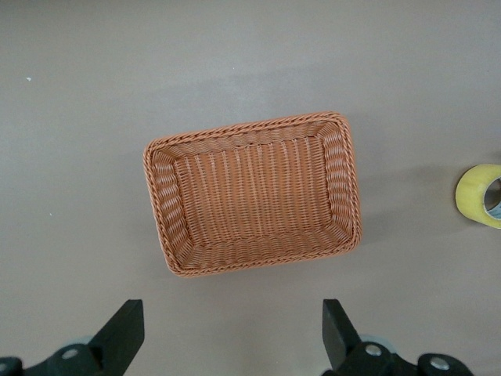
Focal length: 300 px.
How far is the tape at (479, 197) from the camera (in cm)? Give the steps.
Real size ≈ 10.5 cm
Opposite edges: (477, 164), (477, 222)
Apparent size = 222 − 164 = 58 px
Depth = focal length × real size ÷ apparent size = 300 × 10.5 ÷ 58 = 54.3 cm
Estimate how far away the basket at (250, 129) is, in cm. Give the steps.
Real size ≈ 34.0 cm
Opposite edges: (153, 209), (356, 179)
Apparent size = √((356 − 153)² + (209 − 179)²) = 205 px
Depth = focal length × real size ÷ apparent size = 300 × 34.0 ÷ 205 = 49.8 cm
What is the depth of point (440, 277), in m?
0.60
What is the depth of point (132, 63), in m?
0.52
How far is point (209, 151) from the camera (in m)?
0.55
